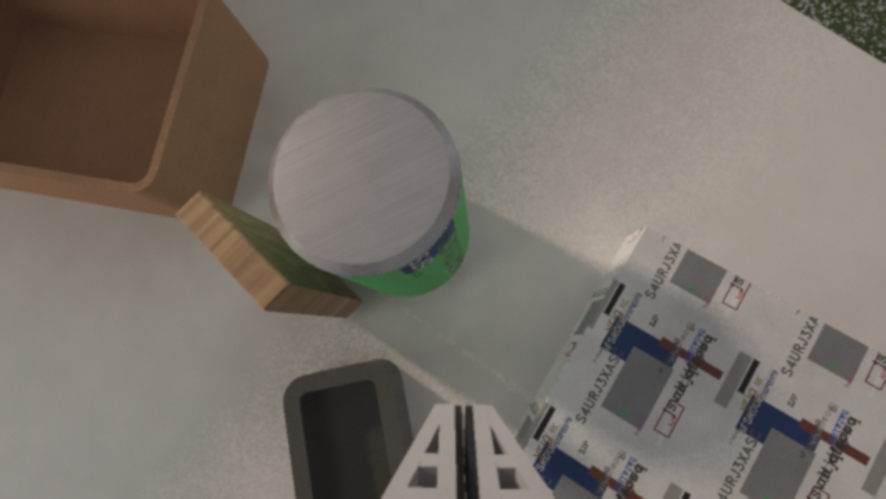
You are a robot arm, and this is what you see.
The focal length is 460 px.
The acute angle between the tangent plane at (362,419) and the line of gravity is 90 deg.
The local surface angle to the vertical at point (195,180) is 0 deg.
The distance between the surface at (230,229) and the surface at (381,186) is 2.4 inches.
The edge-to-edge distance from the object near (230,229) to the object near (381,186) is 0.4 inches.
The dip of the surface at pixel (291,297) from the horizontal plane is 90 deg.
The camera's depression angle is 79 deg.
